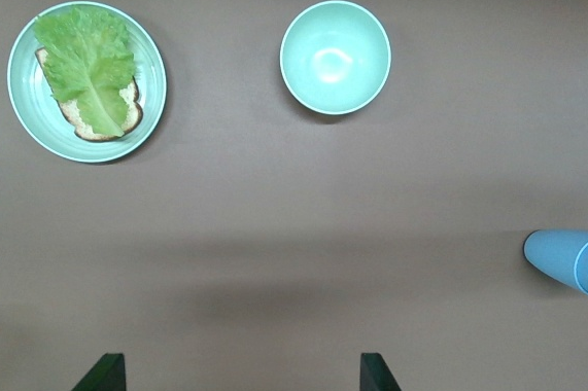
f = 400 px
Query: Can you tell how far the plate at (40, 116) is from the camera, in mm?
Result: about 522 millimeters
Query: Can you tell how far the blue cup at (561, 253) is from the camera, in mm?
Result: about 489 millimeters
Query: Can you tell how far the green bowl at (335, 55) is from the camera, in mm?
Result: about 523 millimeters
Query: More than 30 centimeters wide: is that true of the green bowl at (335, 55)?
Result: no
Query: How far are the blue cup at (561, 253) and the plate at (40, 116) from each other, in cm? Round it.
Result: about 69 centimeters
